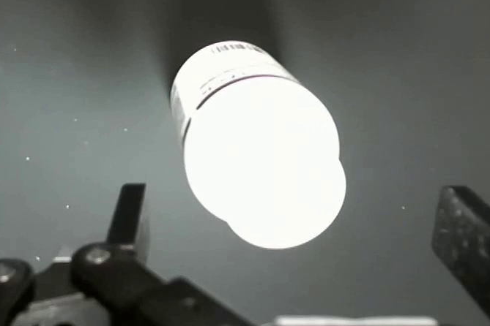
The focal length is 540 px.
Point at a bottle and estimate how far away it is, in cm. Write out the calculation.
Position in the image: (255, 125)
Opposite edges: (184, 160), (336, 126)
Size in pixels = sqrt((336 - 184)^2 + (160 - 126)^2) = 156 px
Actual size: about 5.3 cm
Distance from the camera = focal length * actual size / size in pixels = 540 * 5.3 / 156 = 18.3 cm
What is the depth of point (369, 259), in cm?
31.0
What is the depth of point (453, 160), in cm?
29.1
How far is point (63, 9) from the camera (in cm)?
23.9
